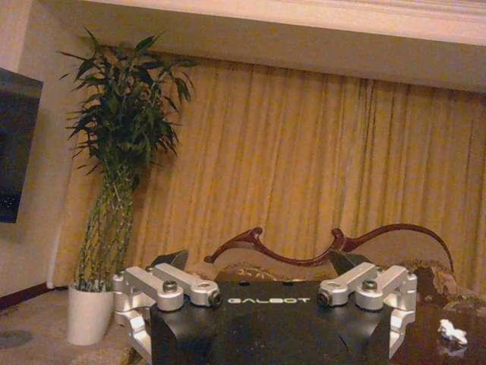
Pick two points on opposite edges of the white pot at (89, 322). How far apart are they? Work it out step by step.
Actual span ≈ 34.8 cm
Edge pixels: (89, 344), (90, 292)
Apparent span = √((90 - 89)² + (344 - 292)²) = 52 px
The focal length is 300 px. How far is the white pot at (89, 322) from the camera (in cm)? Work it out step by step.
Depth = focal length × actual span / apparent span = 300 × 34.8 / 52 = 200.8 cm
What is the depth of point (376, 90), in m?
2.72
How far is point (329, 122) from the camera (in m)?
2.69
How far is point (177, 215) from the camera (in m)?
2.70
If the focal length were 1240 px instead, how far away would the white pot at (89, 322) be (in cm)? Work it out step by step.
Depth = focal length × actual span / apparent span = 1240 × 34.8 / 52 = 829.8 cm
